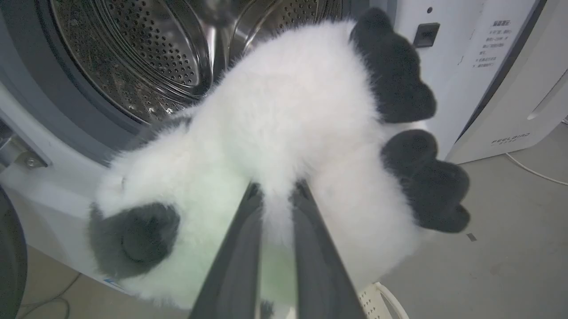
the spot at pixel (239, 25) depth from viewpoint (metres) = 0.472
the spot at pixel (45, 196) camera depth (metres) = 0.234
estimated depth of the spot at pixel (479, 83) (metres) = 0.237
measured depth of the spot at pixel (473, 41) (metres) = 0.199
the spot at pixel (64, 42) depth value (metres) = 0.210
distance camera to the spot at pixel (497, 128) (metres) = 0.567
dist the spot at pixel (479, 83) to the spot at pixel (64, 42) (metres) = 0.455
